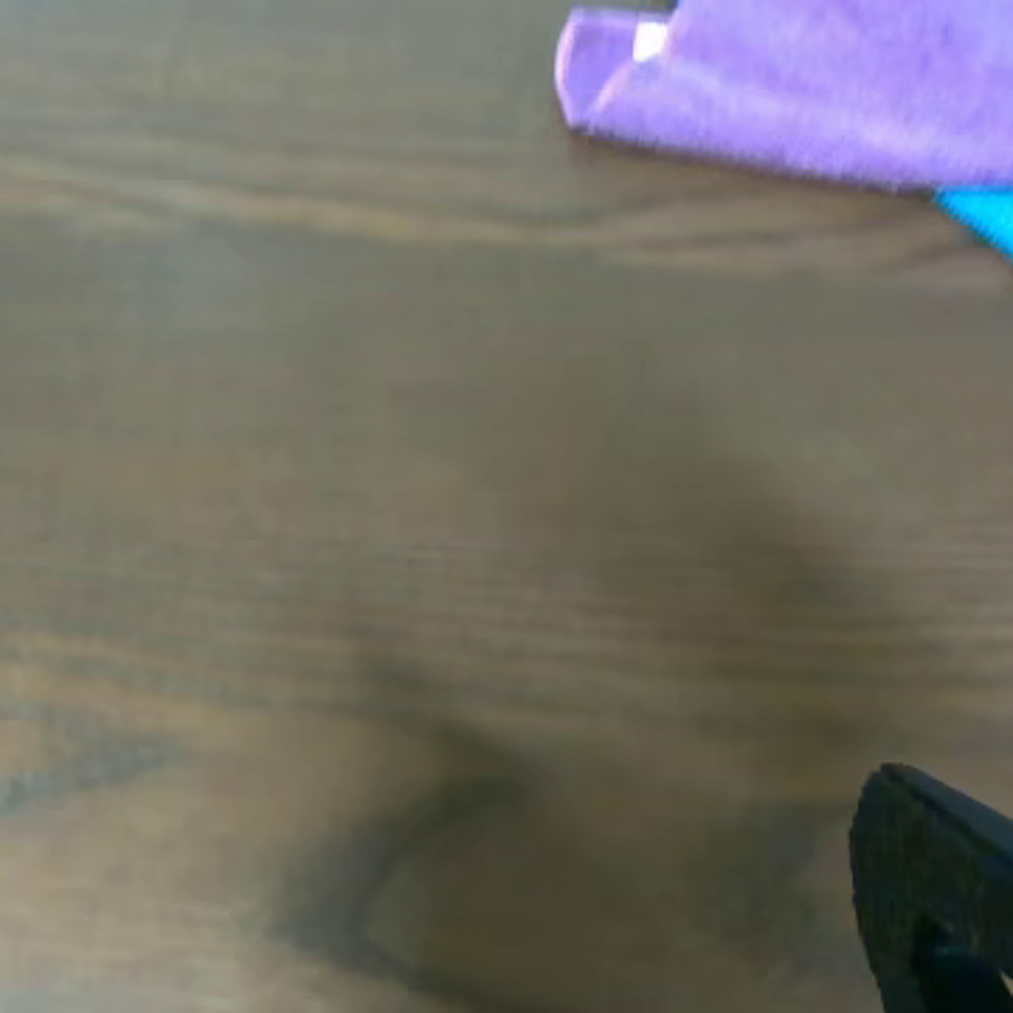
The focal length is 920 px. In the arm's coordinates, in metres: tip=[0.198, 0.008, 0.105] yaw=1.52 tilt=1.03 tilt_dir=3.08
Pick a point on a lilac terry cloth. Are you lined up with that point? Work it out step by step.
Lilac terry cloth: at (893, 94)
Where the gripper would land, going straight down: (391, 983)
Error right in the picture: about 0.173 m
Error up in the picture: about 0.277 m
Picture right, in the arm's axes = (cos(yaw), sin(yaw)) = (cos(1.52), sin(1.52)) = (0.051, 0.999)
Picture up, in the arm's axes = (-sin(yaw), cos(yaw)) = (-0.999, 0.051)
Move = error right * picture right + error up * picture up = 0.173 * (0.051, 0.999) + 0.277 * (-0.999, 0.051) = (-0.268, 0.187) m
Goal = tip + move = (0.198, 0.008) + (-0.268, 0.187) = (-0.070, 0.195) m
Distance to move = sqrt((-0.268)^2 + 0.187^2) = 0.327 m
Lined up (within 0.02 m)? 0.327 >= 0.02, so no
